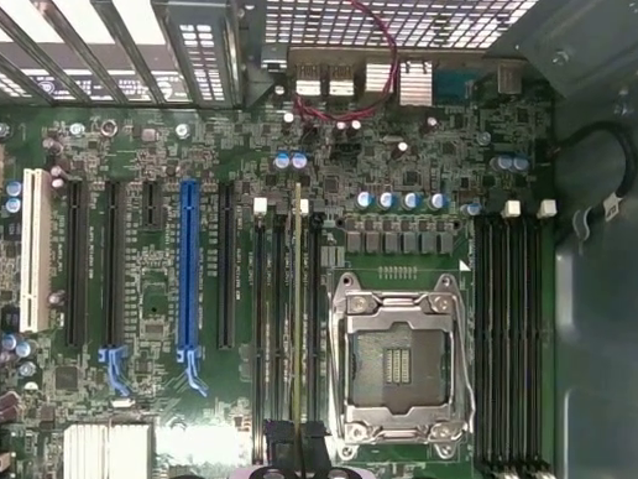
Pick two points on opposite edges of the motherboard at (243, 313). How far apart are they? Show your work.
Real size ≈ 30.6 cm
Opposite edges: (2, 324), (551, 301)
Size in the image = √((551 - 2)² + (324 - 301)²) = 549 px
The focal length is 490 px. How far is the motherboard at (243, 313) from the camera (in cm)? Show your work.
Depth = focal length · real size / size in the image = 490 · 30.6 / 549 = 27.3 cm
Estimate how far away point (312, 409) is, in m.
0.268
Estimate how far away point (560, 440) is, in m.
0.270
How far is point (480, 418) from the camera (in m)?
0.268
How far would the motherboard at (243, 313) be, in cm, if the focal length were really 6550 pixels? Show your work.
Depth = focal length · real size / size in the image = 6550 · 30.6 / 549 = 365.1 cm
